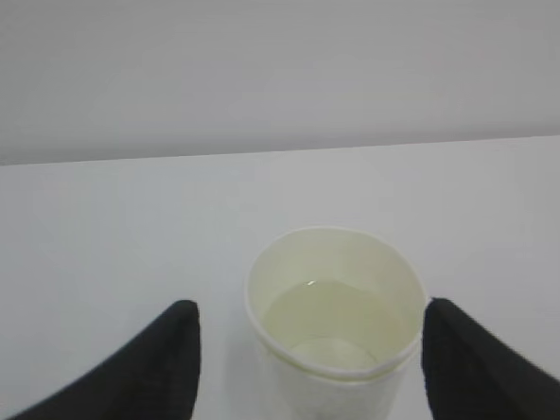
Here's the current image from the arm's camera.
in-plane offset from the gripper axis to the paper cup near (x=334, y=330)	0.012 meters right / 0.059 meters down
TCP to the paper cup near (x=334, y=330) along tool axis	0.084 meters
